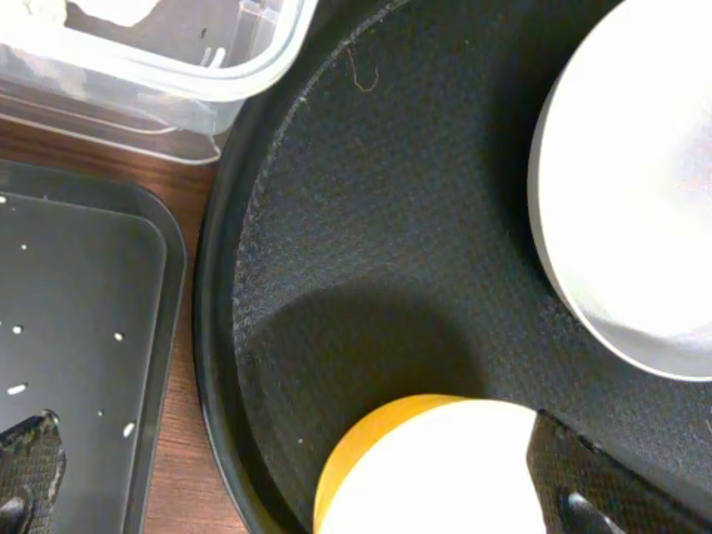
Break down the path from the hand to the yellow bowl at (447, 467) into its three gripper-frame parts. right 0.053 meters, down 0.067 meters and forward 0.052 meters
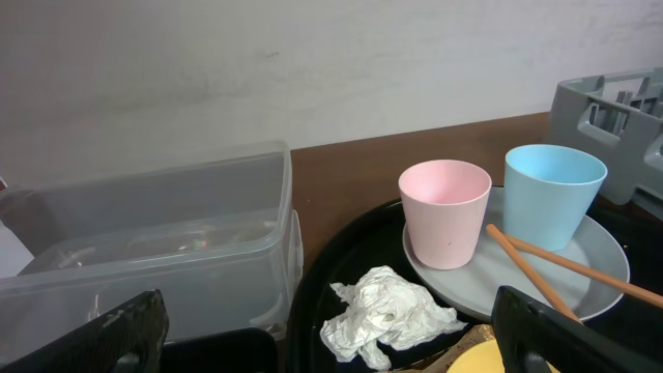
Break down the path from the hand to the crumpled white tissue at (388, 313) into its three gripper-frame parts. right 0.041 meters, down 0.115 meters and forward 0.106 meters
